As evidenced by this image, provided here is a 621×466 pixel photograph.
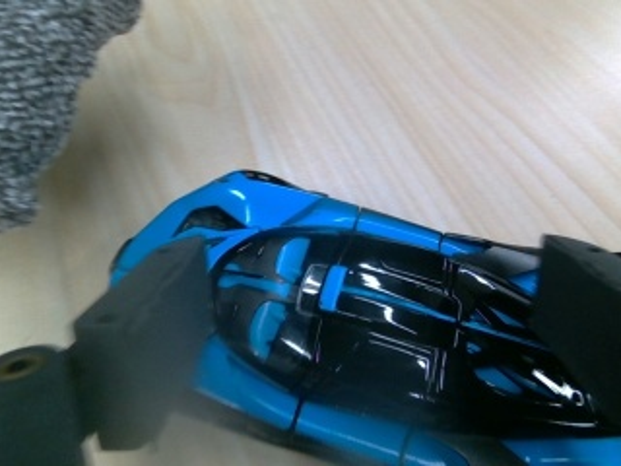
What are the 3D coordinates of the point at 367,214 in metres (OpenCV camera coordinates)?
(0.017, -0.005, 0.122)

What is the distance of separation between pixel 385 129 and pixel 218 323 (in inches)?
4.21

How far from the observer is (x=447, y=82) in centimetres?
18.7

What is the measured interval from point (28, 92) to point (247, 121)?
0.09m

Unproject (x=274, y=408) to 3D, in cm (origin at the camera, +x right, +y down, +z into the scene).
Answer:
(-0.8, 3.9, 9.5)

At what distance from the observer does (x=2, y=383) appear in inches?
2.20

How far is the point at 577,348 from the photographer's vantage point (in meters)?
0.07

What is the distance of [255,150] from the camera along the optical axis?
0.17 m

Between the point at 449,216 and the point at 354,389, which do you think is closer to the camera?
the point at 354,389

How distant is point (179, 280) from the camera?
2.93 inches

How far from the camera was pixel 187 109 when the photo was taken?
17.6 centimetres

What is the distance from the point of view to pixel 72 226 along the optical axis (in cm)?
14.6

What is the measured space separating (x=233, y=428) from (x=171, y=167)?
98 mm

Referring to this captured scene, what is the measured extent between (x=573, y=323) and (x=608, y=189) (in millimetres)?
113

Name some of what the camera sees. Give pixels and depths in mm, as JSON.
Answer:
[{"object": "blue toy car", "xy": [359, 313], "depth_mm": 95}]

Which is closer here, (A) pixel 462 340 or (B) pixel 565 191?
(A) pixel 462 340

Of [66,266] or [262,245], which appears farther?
[66,266]

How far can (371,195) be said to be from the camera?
155mm
